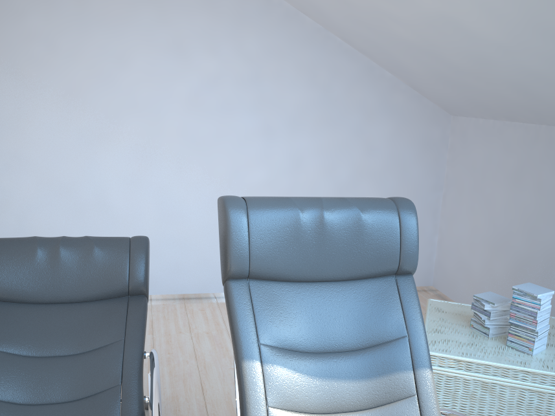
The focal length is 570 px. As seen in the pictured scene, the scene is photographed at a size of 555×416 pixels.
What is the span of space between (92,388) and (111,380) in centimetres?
8

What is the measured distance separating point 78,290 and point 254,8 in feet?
8.44

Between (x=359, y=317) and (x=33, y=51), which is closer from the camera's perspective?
(x=359, y=317)

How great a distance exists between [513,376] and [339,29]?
2.65 meters

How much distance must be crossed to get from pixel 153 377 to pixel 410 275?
996mm

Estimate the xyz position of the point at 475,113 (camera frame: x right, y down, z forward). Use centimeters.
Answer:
(146, -70, 424)

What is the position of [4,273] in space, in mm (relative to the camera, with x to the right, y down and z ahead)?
(-1126, 270, 2371)

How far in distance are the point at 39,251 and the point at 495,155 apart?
3.11 metres

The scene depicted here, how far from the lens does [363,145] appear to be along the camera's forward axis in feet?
15.0

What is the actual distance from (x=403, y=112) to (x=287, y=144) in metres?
0.98

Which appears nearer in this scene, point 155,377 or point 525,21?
point 155,377

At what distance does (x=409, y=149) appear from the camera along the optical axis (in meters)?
4.66

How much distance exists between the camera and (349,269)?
2.09 m

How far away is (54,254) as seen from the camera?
245 cm

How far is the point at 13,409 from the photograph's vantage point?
205 cm

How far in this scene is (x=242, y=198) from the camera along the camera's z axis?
2.08m

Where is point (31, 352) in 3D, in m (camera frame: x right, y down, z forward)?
(-0.96, 0.56, 2.23)

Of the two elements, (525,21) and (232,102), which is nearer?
(525,21)

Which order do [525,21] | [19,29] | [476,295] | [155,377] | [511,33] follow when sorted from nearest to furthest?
[155,377] < [525,21] < [511,33] < [476,295] < [19,29]

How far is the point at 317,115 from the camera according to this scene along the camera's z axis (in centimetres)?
442

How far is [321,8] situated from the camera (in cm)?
386

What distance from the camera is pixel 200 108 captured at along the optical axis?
4.21 metres

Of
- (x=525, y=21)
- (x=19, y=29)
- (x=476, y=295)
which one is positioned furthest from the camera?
(x=19, y=29)
